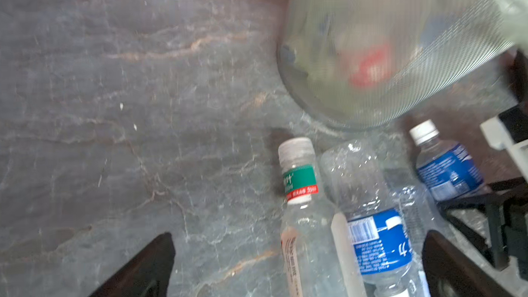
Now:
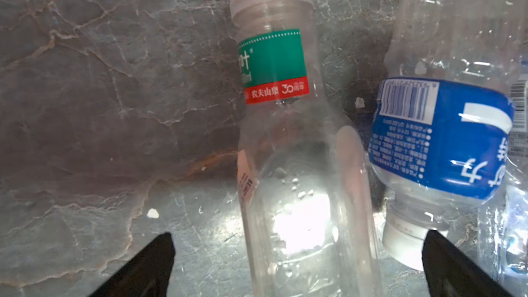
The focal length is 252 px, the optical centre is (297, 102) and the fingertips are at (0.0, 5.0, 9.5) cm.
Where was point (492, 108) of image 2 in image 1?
[395, 217]
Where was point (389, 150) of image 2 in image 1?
[367, 262]
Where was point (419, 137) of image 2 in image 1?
[377, 247]
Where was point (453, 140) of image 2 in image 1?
[389, 240]
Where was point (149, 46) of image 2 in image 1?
[206, 196]
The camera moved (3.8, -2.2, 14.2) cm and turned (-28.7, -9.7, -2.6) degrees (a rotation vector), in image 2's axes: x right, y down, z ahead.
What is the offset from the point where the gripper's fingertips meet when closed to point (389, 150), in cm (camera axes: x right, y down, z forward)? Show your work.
Same point in image 1: (367, 262)
Lens distortion: small, but non-square pixels can throw off triangulation
Estimated depth: about 12.6 cm
Right of the camera = (x - centre x) * depth / focal length = (389 - 297) * 12.6 / 252 = 4.6 cm
Down from the camera = (y - centre y) * depth / focal length = (150 - 102) * 12.6 / 252 = 2.4 cm
Offset = (right, down, depth) - fingertips = (4.6, 2.4, 12.6) - (0.0, 5.0, 9.5) = (4.6, -2.6, 3.1) cm
Between the fingers? no
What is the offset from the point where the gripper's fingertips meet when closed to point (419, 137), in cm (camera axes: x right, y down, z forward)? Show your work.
Same point in image 1: (377, 247)
Lens distortion: small, but non-square pixels can throw off triangulation
Estimated depth: about 11.8 cm
Right of the camera = (x - centre x) * depth / focal length = (419 - 297) * 11.8 / 252 = 5.7 cm
Down from the camera = (y - centre y) * depth / focal length = (137 - 102) * 11.8 / 252 = 1.6 cm
Offset = (right, down, depth) - fingertips = (5.7, 1.6, 11.8) - (0.0, 5.0, 9.5) = (5.7, -3.4, 2.3) cm
Between the fingers? no
